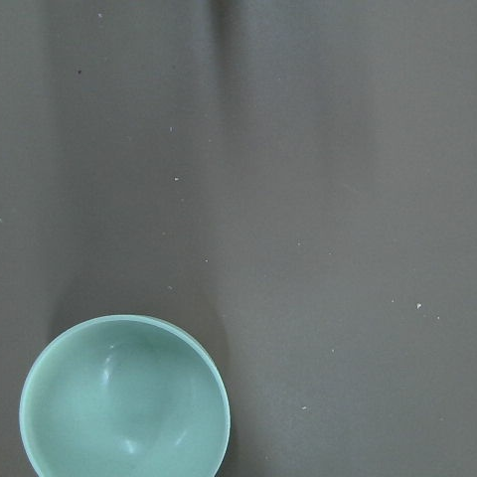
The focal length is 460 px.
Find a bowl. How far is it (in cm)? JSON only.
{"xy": [123, 397], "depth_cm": 34.4}
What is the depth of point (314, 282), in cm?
34.3
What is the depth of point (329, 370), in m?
0.346
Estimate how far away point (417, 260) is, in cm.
34.1
